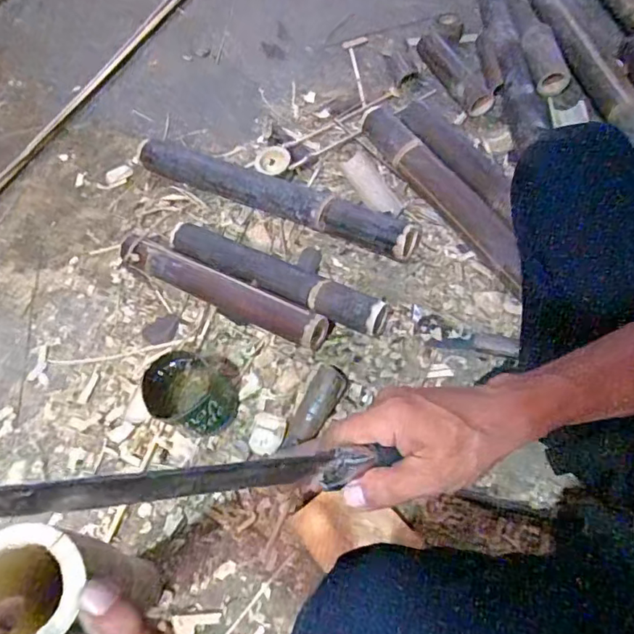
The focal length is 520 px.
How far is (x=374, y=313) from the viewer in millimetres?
790

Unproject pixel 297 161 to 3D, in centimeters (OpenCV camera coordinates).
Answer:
(-3.8, -30.5, 100.4)

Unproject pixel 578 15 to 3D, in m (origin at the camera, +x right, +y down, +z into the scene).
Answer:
(0.523, -0.602, 0.974)

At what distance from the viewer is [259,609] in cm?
72.0

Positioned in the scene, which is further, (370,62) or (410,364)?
(370,62)

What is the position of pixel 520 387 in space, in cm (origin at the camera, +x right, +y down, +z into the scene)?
(14.6, 5.0, 37.2)

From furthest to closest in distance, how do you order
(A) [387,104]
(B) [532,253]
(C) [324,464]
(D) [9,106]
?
(D) [9,106], (A) [387,104], (B) [532,253], (C) [324,464]

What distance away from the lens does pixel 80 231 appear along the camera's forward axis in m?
1.04

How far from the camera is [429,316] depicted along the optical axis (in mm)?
856

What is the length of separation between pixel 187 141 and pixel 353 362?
631 mm

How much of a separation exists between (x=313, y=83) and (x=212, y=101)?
0.23 m

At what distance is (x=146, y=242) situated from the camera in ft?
3.07

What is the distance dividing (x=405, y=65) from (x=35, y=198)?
2.713ft

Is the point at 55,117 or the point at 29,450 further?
the point at 55,117

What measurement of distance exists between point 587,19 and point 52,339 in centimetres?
117.3

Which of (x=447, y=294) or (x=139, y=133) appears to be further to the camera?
(x=139, y=133)

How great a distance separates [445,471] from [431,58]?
0.97 metres

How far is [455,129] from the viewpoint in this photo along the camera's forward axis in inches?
39.45

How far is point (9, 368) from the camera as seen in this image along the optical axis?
2.996 feet

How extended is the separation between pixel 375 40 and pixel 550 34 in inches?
14.96

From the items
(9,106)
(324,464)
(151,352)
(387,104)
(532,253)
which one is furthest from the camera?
(9,106)

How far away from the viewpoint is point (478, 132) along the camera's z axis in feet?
3.29

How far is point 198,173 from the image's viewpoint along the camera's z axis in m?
1.00
